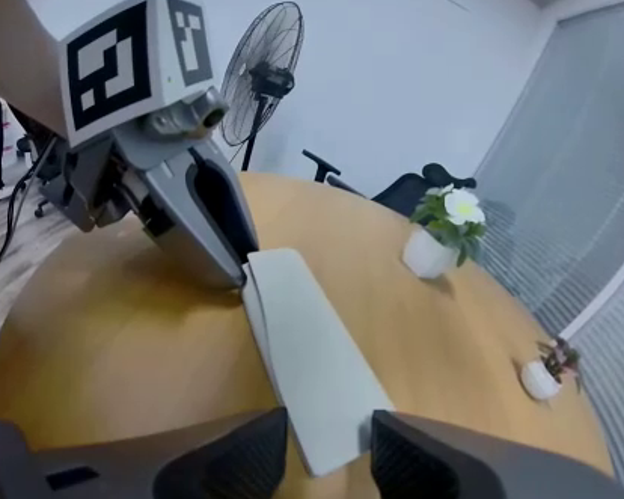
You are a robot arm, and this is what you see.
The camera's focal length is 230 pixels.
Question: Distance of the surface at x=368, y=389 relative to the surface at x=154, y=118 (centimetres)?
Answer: About 20.4 centimetres.

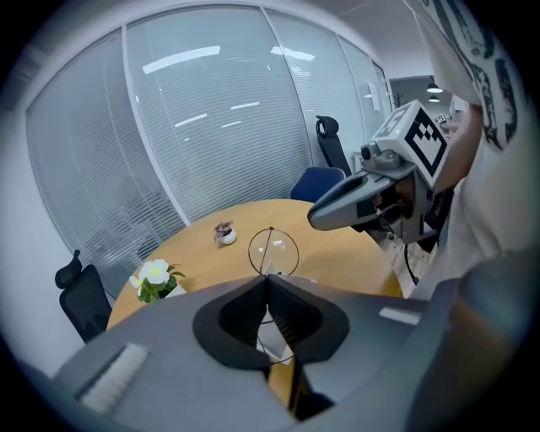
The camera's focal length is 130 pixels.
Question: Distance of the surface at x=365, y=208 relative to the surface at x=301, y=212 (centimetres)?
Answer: About 40.1 centimetres.

